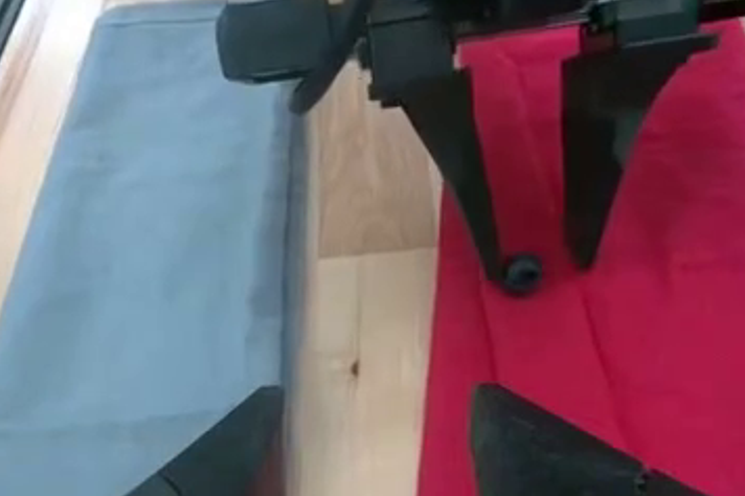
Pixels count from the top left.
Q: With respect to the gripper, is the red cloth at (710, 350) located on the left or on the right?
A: right
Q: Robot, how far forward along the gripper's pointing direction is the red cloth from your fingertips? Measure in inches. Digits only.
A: 4
